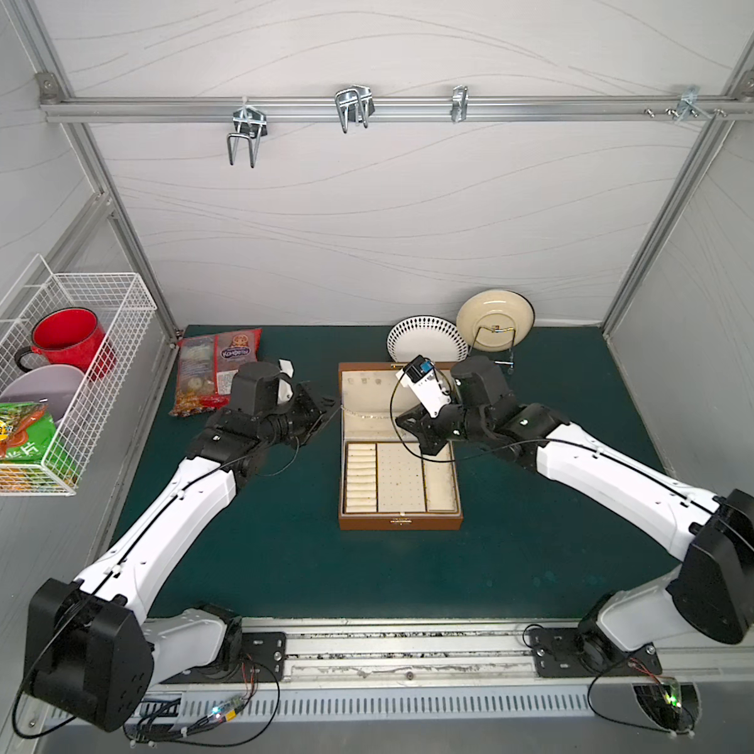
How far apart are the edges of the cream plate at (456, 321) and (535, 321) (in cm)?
18.1
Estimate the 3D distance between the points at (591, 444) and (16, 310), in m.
0.848
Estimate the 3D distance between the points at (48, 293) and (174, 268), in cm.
37.9
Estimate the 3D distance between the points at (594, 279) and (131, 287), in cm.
104.3
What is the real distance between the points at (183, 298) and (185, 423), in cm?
34.1
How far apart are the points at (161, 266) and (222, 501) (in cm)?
76.7
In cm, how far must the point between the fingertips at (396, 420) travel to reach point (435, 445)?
10.7
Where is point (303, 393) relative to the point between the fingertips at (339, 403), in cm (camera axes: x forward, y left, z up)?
-9.4, 4.8, 2.2
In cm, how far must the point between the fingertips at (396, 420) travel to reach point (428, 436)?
10.9
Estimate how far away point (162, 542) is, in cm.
46.2
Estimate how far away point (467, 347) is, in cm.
113.7
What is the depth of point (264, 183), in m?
0.955
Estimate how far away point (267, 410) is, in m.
0.629
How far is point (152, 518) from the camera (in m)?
0.479
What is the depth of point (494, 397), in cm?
62.1
